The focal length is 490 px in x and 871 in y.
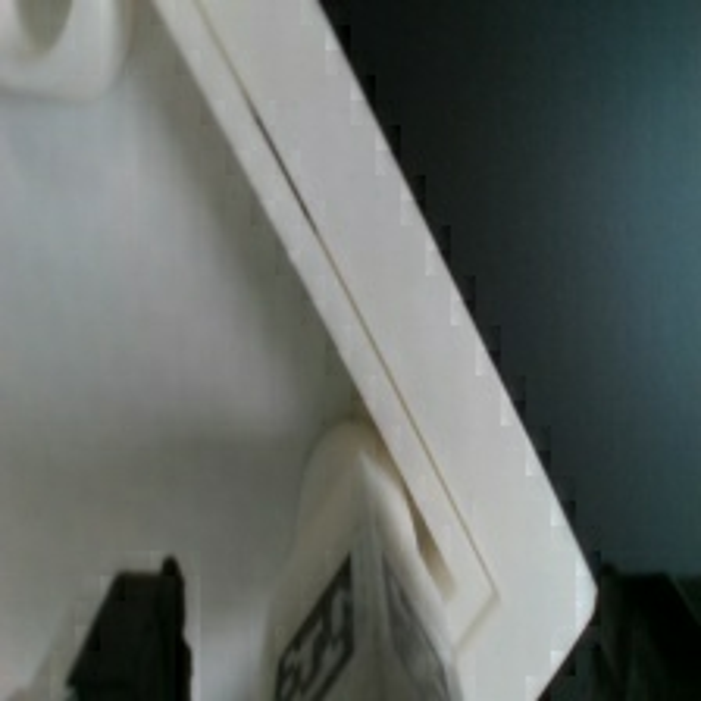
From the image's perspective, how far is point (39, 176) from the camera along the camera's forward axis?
138 mm

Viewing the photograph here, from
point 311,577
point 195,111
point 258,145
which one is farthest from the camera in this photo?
point 195,111

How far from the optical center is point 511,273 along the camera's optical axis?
149mm

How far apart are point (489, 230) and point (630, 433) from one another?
5.8cm

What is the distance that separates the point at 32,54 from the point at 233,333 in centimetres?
6.1

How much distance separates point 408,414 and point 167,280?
0.073 metres

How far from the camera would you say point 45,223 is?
0.139 meters

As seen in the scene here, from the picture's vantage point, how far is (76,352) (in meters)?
0.143

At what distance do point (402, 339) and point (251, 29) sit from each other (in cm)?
5.3

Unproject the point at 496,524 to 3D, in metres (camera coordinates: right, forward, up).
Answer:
(0.036, 0.125, -0.026)

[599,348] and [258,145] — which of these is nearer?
[258,145]

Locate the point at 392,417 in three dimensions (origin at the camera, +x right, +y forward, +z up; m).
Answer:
(0.009, 0.121, -0.010)

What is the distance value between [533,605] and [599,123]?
0.080m

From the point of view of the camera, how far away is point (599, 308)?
0.495 ft

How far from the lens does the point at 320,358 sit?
14.5 cm

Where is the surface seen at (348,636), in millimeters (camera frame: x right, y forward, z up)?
(-1, 83, -27)

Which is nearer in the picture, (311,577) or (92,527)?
(311,577)

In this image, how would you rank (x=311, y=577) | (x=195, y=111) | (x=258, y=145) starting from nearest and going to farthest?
(x=311, y=577)
(x=258, y=145)
(x=195, y=111)

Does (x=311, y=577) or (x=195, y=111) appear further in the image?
(x=195, y=111)

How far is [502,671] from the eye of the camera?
0.427 feet

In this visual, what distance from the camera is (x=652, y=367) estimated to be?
153 millimetres

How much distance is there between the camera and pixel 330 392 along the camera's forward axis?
0.147m

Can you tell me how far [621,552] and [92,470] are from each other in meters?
0.165
